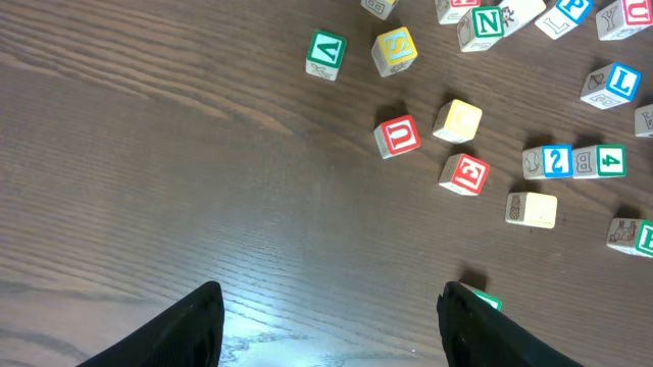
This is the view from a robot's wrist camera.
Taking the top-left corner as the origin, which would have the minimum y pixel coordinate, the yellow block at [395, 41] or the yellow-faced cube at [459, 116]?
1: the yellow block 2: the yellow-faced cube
1: the yellow block
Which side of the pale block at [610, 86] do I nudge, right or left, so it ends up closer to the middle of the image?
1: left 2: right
2: right
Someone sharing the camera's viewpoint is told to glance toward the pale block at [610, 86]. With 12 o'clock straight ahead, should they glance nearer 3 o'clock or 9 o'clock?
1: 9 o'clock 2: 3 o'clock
2: 3 o'clock
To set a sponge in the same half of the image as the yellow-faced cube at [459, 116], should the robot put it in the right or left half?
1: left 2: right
2: right
